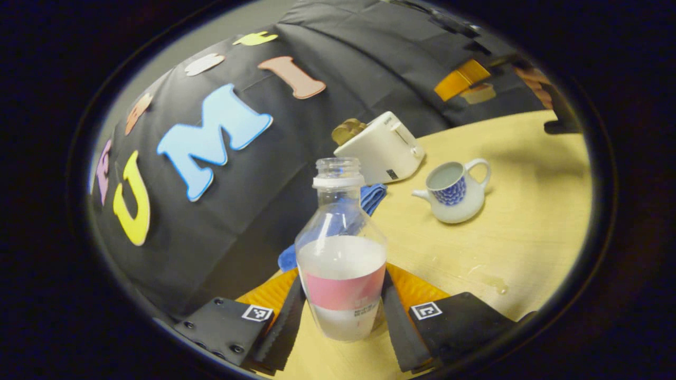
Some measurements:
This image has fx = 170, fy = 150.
**Question:** i need the depth for the lidless teapot at pixel 454,192
**Answer:** about 0.17 m

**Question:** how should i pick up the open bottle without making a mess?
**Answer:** keep it upright and don't squeeze hard

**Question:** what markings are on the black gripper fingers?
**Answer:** each one has a small square black and white tag on it.

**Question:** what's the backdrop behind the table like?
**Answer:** black fabric with colorful letters

**Question:** How far does pixel 460,217 lie from the point of view of this shot?
**Answer:** about 0.18 m

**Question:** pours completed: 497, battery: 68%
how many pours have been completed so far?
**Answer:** 497 pours have been completed.

**Question:** What's the distance from my viewpoint to pixel 325,214?
**Answer:** about 0.10 m

